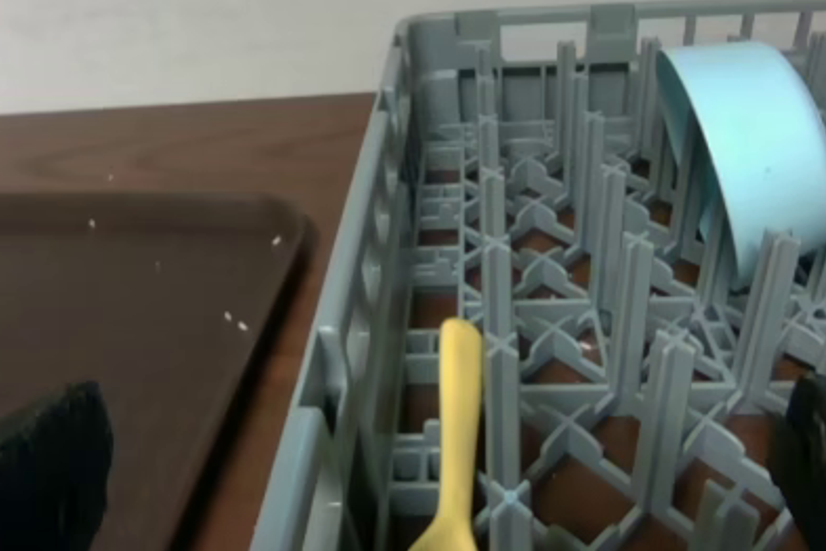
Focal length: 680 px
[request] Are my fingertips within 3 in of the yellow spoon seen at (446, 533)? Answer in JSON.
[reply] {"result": false}
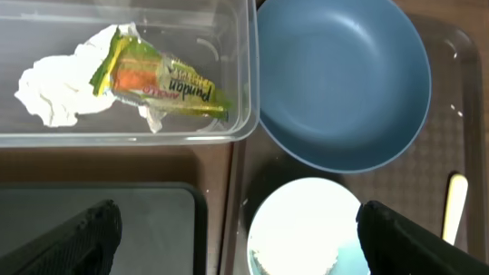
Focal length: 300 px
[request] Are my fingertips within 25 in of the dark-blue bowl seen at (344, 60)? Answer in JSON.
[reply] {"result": true}
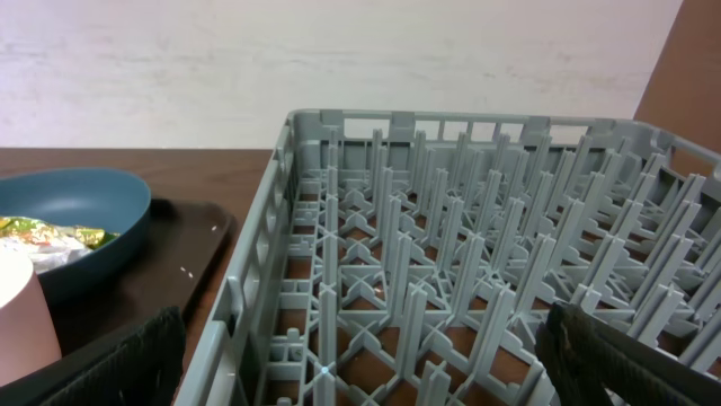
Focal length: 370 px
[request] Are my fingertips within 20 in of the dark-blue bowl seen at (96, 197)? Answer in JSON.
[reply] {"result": true}
